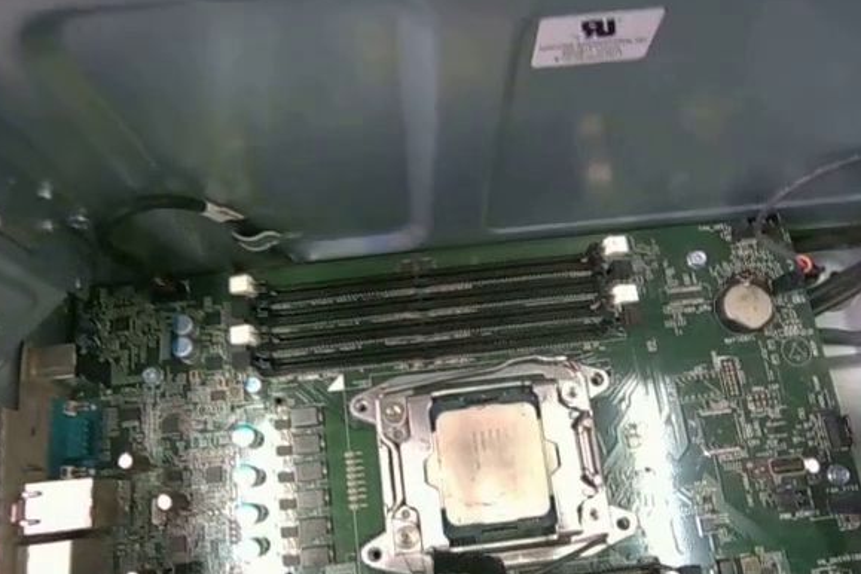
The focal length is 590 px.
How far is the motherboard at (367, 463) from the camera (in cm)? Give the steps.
True span ≈ 31.1 cm
Opposite edges: (48, 463), (854, 463)
Apparent span = 854 − 48 = 806 px
Depth = focal length × true span / apparent span = 590 × 31.1 / 806 = 22.8 cm
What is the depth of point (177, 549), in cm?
22.1
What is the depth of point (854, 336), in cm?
26.0
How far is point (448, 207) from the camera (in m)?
0.222
